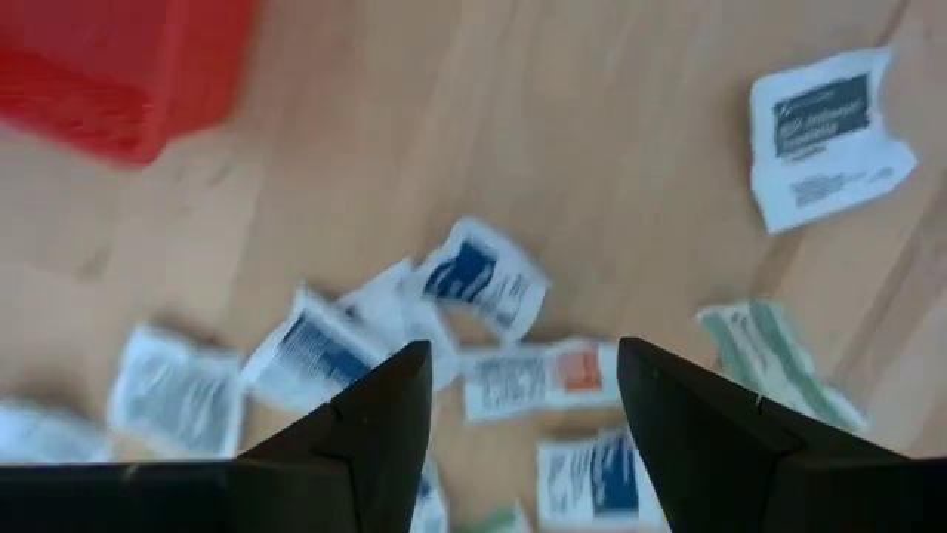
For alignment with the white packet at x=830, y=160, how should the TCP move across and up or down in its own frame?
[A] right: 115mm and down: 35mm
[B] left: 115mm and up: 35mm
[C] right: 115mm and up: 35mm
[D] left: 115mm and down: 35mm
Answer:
[C] right: 115mm and up: 35mm
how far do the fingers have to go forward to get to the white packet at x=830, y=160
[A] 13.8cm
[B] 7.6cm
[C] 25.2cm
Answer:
[B] 7.6cm
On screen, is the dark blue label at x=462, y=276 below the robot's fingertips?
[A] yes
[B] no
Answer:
[B] no
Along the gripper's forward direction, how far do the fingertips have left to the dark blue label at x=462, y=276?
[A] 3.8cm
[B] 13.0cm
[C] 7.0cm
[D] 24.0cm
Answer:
[C] 7.0cm
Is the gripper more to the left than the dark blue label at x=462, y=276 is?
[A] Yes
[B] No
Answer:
[B] No
